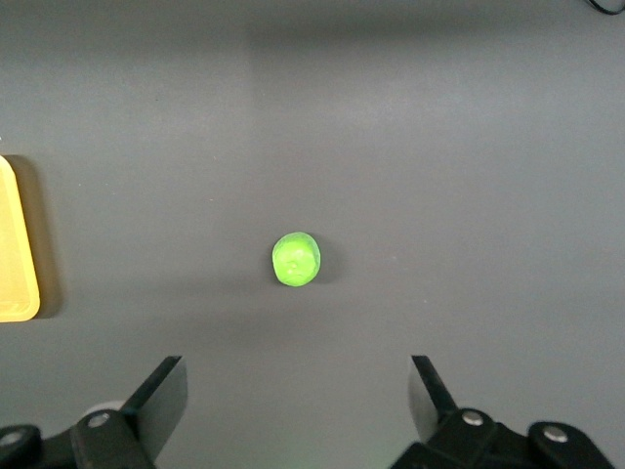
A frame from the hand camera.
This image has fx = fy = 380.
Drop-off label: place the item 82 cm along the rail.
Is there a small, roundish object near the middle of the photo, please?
Yes, there is.

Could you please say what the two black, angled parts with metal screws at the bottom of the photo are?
The gripper's fingers

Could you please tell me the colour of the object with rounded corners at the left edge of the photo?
Yellow

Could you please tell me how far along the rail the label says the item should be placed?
The label says it should be placed 82 cm along the rail.

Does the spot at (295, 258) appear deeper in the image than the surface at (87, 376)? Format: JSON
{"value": false}

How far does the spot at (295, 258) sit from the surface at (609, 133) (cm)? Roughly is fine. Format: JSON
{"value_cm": 48}

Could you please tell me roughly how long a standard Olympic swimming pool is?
A standard Olympic swimming pool is 50 metres long.

